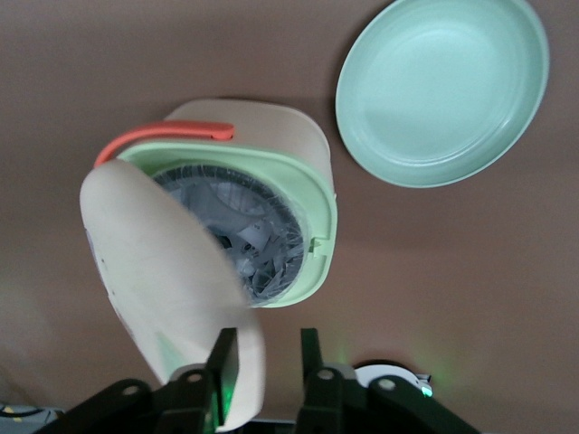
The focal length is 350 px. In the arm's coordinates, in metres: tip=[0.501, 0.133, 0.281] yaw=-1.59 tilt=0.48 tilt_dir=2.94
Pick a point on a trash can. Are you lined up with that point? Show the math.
Trash can: at (271, 173)
Going straight down, the gripper lands at: (296, 194)
Offset right in the image ≈ -0.017 m
Offset up in the image ≈ 0.018 m
Image right, in the arm's axes = (cos(yaw), sin(yaw)) = (cos(-1.59), sin(-1.59)) = (-0.019, -1.000)
Image up, in the arm's axes = (-sin(yaw), cos(yaw)) = (1.000, -0.019)
Move = offset right * image right + offset up * image up = -0.017 * (-0.019, -1.000) + 0.018 * (1.000, -0.019) = (0.018, 0.017) m
Target = tip + move = (0.501, 0.133) + (0.018, 0.017) = (0.519, 0.150) m
Length of the move = sqrt(0.018^2 + 0.017^2) = 0.025 m
Lined up (within 0.02 m)? 0.025 >= 0.02, so no
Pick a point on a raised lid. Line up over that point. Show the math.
Raised lid: at (167, 281)
Going straight down, the gripper lands at: (296, 194)
Offset right in the image ≈ -0.056 m
Offset up in the image ≈ 0.007 m, after correcting for the viewing angle (in raw pixels, the point is below the landing spot)
Image right, in the arm's axes = (cos(yaw), sin(yaw)) = (cos(-1.59), sin(-1.59)) = (-0.019, -1.000)
Image up, in the arm's axes = (-sin(yaw), cos(yaw)) = (1.000, -0.019)
Move = offset right * image right + offset up * image up = -0.056 * (-0.019, -1.000) + 0.007 * (1.000, -0.019) = (0.008, 0.056) m
Target = tip + move = (0.501, 0.133) + (0.008, 0.056) = (0.509, 0.189) m
Length of the move = sqrt(0.008^2 + 0.056^2) = 0.057 m
Lined up to begin with (within 0.02 m)? 0.057 >= 0.02, so no
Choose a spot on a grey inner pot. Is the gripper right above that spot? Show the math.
Grey inner pot: at (244, 227)
Going straight down, the gripper lands at: (296, 194)
Offset right in the image ≈ -0.042 m
Offset up in the image ≈ -0.035 m
Image right, in the arm's axes = (cos(yaw), sin(yaw)) = (cos(-1.59), sin(-1.59)) = (-0.019, -1.000)
Image up, in the arm's axes = (-sin(yaw), cos(yaw)) = (1.000, -0.019)
Move = offset right * image right + offset up * image up = -0.042 * (-0.019, -1.000) + (-0.035) * (1.000, -0.019) = (-0.034, 0.043) m
Target = tip + move = (0.501, 0.133) + (-0.034, 0.043) = (0.467, 0.176) m
Length of the move = sqrt((-0.034)^2 + 0.043^2) = 0.055 m
Lined up (within 0.02 m)? 0.055 >= 0.02, so no
